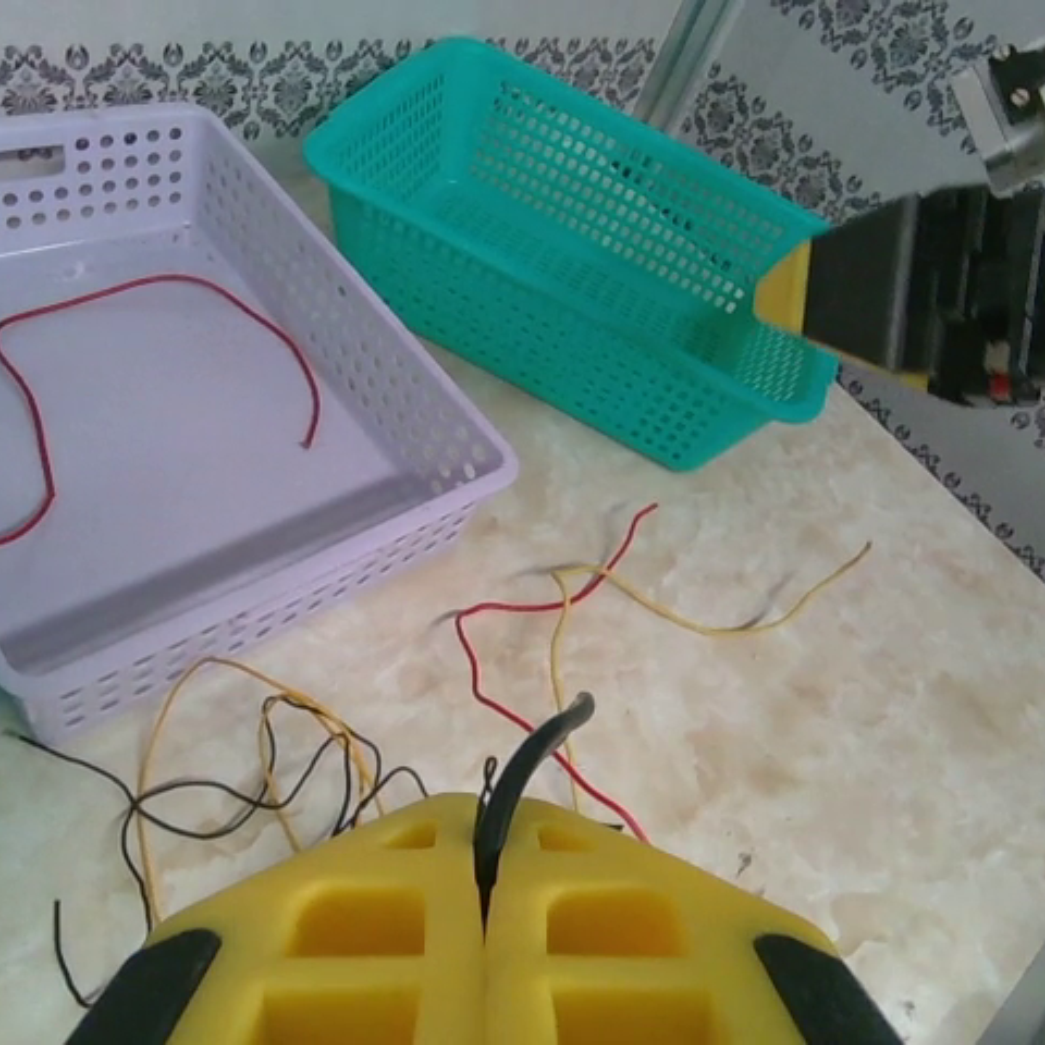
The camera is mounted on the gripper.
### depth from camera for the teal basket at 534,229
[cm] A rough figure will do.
70

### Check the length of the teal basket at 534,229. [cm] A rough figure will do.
36

